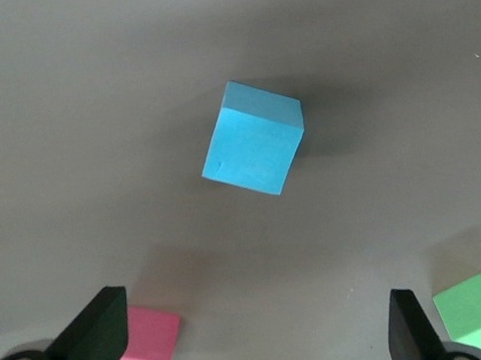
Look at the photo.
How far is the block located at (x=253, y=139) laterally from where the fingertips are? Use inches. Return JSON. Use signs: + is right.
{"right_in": -0.6}

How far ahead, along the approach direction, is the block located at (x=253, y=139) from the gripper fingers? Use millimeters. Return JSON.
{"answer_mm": 160}

